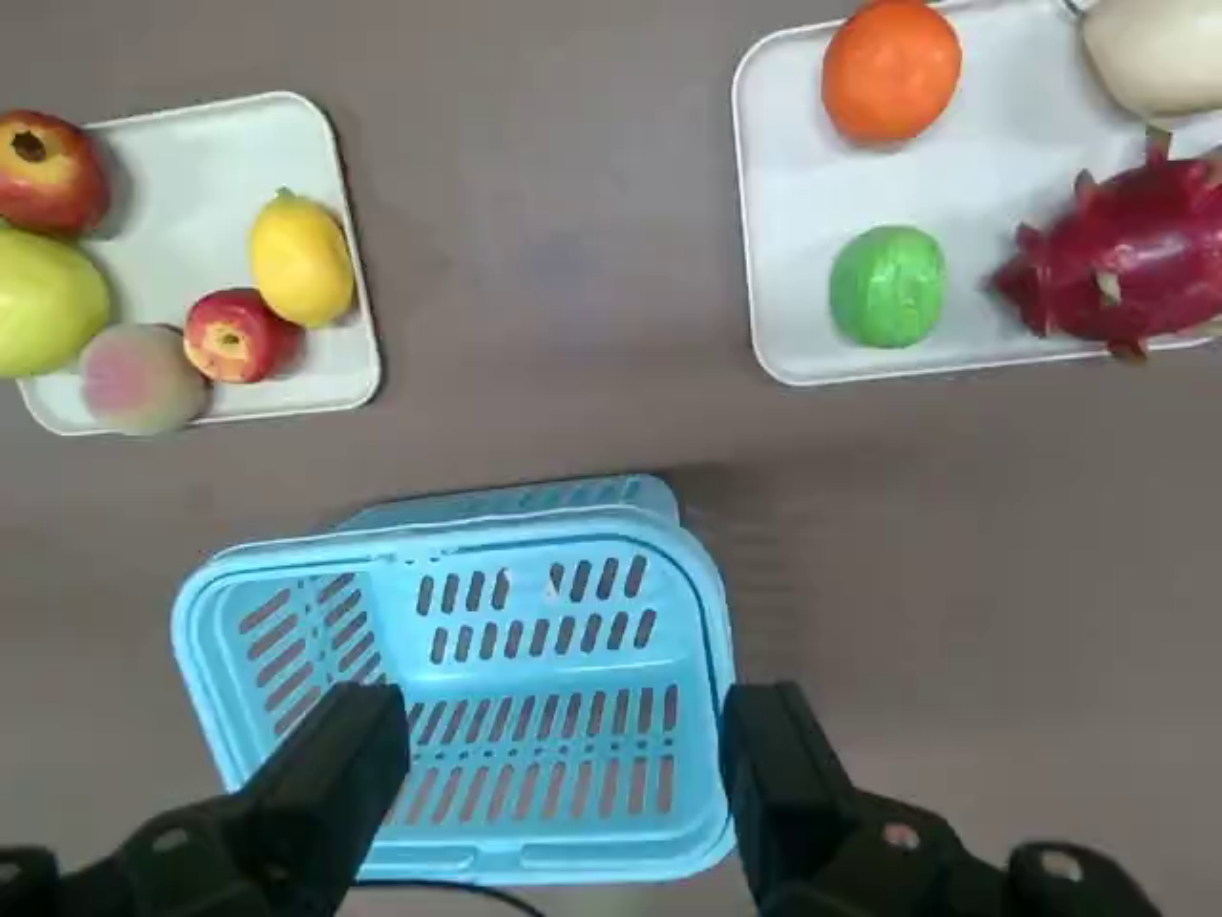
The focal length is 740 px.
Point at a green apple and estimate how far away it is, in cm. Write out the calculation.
Location: (52, 291)
Edge pixels: (55, 241), (55, 369)
Size in the image = 369 - 241 = 128 px
True size ~ 9.0 cm
Distance = focal length * true size / size in the image = 740 * 9.0 / 128 = 52.0 cm
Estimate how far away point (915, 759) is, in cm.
59.0
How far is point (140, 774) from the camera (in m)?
0.699
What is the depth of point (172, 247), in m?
0.542
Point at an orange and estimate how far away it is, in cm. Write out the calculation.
Location: (892, 62)
Edge pixels: (823, 71), (959, 71)
Size in the image = 959 - 823 = 136 px
True size ~ 7.1 cm
Distance = focal length * true size / size in the image = 740 * 7.1 / 136 = 38.6 cm
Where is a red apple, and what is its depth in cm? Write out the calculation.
Location: (52, 180)
Edge pixels: (55, 117), (55, 232)
Size in the image = 232 - 117 = 115 px
True size ~ 7.2 cm
Distance = focal length * true size / size in the image = 740 * 7.2 / 115 = 46.3 cm
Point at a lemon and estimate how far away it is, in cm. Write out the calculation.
Location: (298, 249)
Edge pixels: (279, 192), (319, 326)
Size in the image = sqrt((319 - 279)**2 + (326 - 192)**2) = 140 px
True size ~ 8.9 cm
Distance = focal length * true size / size in the image = 740 * 8.9 / 140 = 47.0 cm
